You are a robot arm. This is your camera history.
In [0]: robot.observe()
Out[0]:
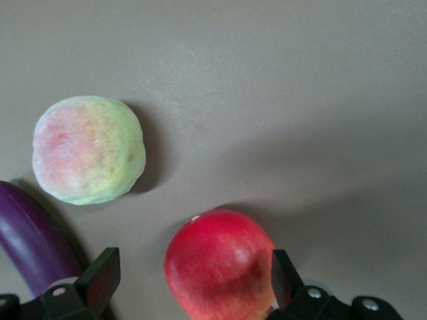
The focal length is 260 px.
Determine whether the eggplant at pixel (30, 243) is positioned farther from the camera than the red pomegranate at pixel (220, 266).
yes
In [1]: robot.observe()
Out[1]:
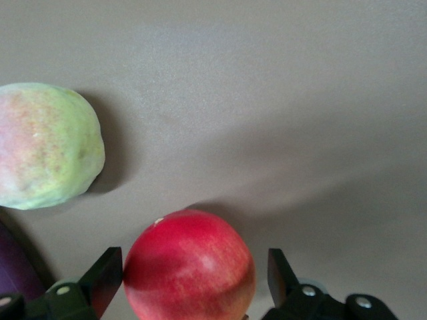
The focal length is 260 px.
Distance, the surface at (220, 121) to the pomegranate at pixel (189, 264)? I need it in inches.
It's about 3.9 inches.
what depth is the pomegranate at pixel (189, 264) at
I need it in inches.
It's roughly 5.1 inches from the lens.
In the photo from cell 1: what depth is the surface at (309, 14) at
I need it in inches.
About 6.6 inches from the camera.
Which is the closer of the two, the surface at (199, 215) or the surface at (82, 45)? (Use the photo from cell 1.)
The nearer one is the surface at (199, 215).
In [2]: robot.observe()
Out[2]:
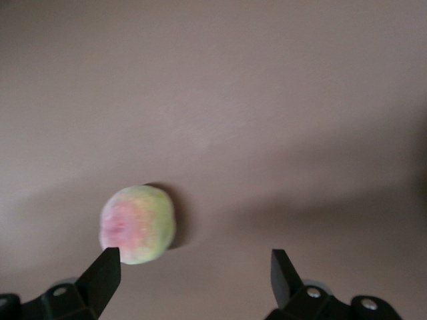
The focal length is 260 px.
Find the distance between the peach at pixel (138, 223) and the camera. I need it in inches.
The peach at pixel (138, 223) sits about 9.4 inches away.
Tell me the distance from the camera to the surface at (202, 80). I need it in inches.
That's 10.7 inches.
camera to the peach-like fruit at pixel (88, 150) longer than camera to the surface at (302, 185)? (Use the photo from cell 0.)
no
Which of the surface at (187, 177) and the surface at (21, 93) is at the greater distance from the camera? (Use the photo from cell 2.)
Farther: the surface at (21, 93)
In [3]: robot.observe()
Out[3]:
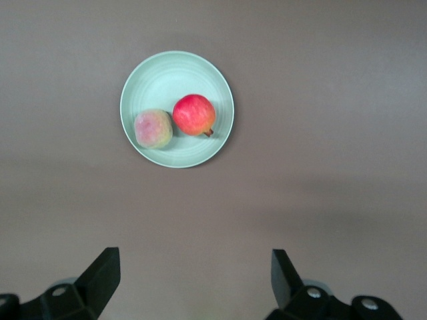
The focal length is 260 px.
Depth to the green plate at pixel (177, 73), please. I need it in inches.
Around 20.4 inches.
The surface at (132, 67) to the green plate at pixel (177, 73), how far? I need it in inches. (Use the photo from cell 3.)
It's about 3.7 inches.
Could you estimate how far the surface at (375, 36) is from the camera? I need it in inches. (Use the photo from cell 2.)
Approximately 8.8 inches.
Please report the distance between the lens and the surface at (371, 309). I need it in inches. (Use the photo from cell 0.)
3.6 inches.
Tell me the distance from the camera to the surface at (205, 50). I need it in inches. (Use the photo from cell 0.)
8.0 inches from the camera.
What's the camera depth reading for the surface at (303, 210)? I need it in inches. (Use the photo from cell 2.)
I'd say 10.1 inches.
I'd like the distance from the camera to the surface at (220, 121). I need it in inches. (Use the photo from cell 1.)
That's 7.2 inches.
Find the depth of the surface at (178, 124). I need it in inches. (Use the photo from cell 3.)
Roughly 18.8 inches from the viewpoint.
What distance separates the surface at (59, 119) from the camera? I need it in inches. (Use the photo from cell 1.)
I'd say 5.6 inches.
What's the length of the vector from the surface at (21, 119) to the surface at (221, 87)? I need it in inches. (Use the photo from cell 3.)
It comes to 17.2 inches.
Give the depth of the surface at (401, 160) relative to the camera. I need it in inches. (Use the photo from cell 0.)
The camera is 7.4 inches from the surface at (401, 160).
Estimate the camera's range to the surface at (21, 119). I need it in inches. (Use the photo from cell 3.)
Depth: 21.7 inches.
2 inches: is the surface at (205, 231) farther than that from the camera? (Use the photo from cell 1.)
yes
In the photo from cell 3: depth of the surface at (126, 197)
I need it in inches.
The camera is 22.7 inches from the surface at (126, 197).
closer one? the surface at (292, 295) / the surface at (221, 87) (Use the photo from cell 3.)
The nearer one is the surface at (292, 295).
